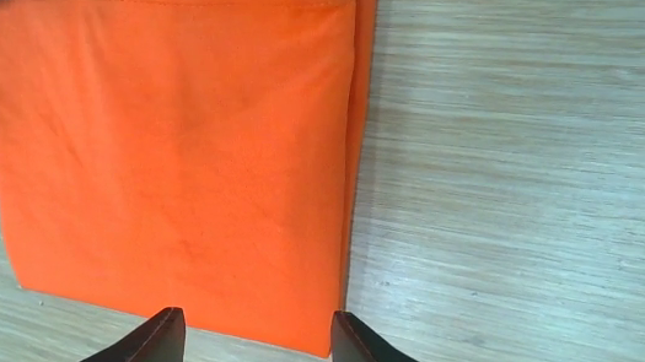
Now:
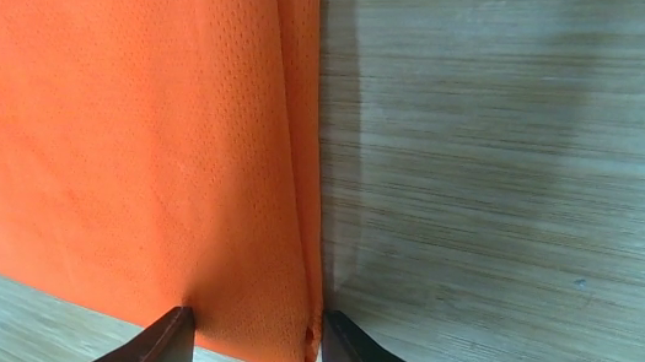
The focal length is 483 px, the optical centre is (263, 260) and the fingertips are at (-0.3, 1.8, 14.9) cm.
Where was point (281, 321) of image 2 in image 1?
[320, 320]
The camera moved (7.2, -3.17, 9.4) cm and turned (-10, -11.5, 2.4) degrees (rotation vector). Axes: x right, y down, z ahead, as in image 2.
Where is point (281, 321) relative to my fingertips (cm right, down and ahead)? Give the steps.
Match in image 1: (320, 320)
Lens distortion: small
Corrected for the turn = (320, 320) rotated by (10, 11.5, -2.4) degrees = (422, 231)
Disparity in x = 422 − 281 = 141 px
Pixels from centre = 422 − 263 = 159 px
Depth = (focal length × move right − pixels from centre × move ahead) / disparity = (483 × 7.2 − 159 × 9.4) / 141 = (3477.6 − 1494.6) / 141 = 1983 / 141 = 14.1 cm
Right of the camera = (x − centre x) × depth / focal length = (281 − 263) × 14.1 / 483 = 0.5 cm
Down from the camera = (y − centre y) × depth / focal length = (321 − 260) × 14.1 / 483 = 1.8 cm
From the fingertips = (right, down, depth) − fingertips = (0.5, 1.8, 14.1) − (-0.3, 1.8, 14.9) = (0.8, 0.0, -0.8) cm
If I closed now, would that point be between the fingertips? yes
